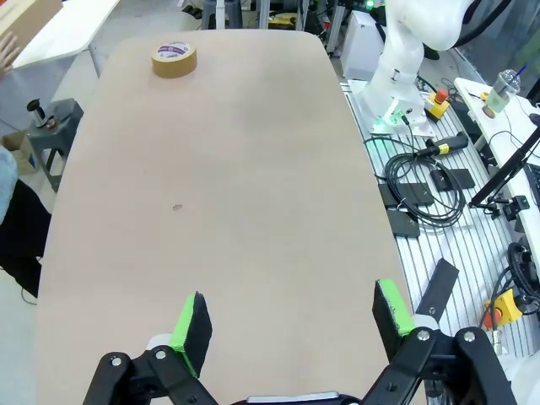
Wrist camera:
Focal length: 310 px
How far off is the spot at pixel (60,94) from the tape roll located at (174,60)?
Answer:
188.0 cm
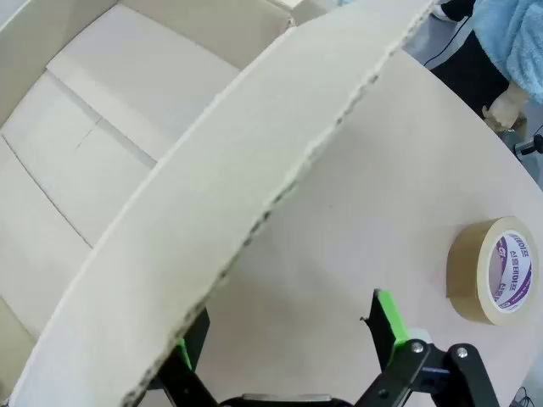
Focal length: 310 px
How far off is the spot at pixel (498,307) from the spot at pixel (163,12)?
Answer:
44.8 cm
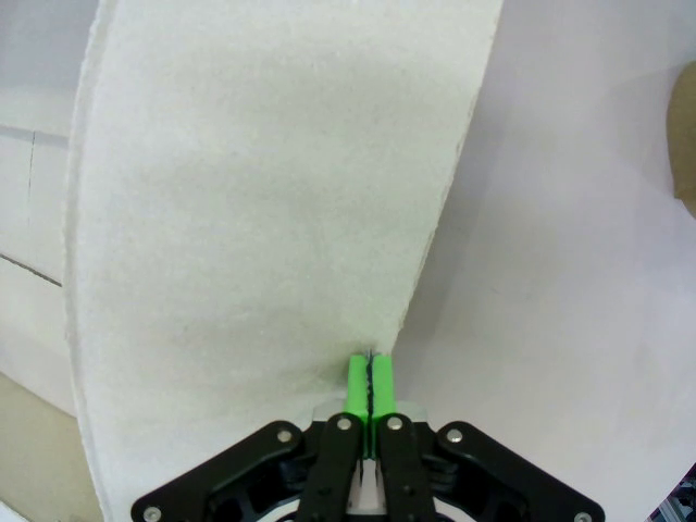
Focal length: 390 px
How far off is the spot at pixel (284,209) from the table located at (564,284)?
Answer:
16.0 cm
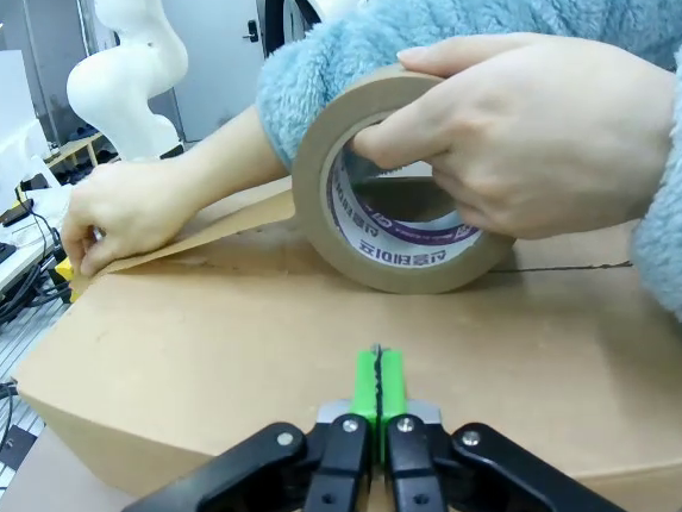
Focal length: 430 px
How far off is the spot at pixel (550,395) from the box located at (213,342)?
Answer:
15.4 cm
